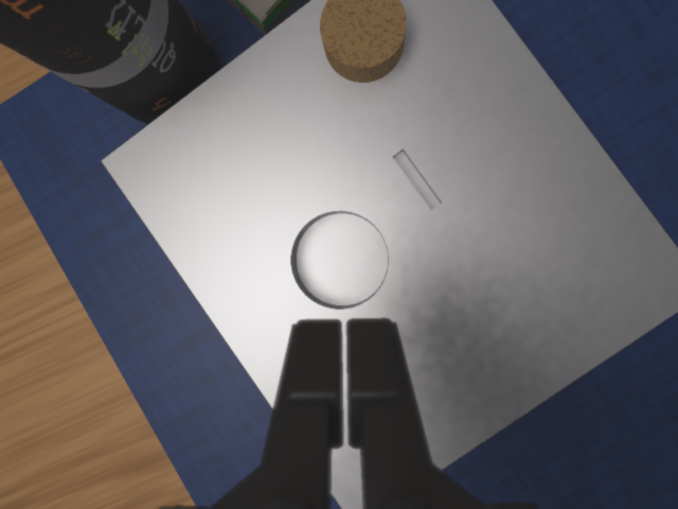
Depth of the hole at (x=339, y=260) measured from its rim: 1.4 centimeters
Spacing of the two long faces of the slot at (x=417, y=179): 0.5 centimeters
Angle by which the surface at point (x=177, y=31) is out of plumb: 0 deg
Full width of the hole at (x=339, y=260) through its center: 3.9 centimeters
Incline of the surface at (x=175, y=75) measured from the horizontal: 90 deg
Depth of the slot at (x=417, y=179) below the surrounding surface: 0.5 centimeters
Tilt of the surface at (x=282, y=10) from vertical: 0 deg
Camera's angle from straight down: 4 deg
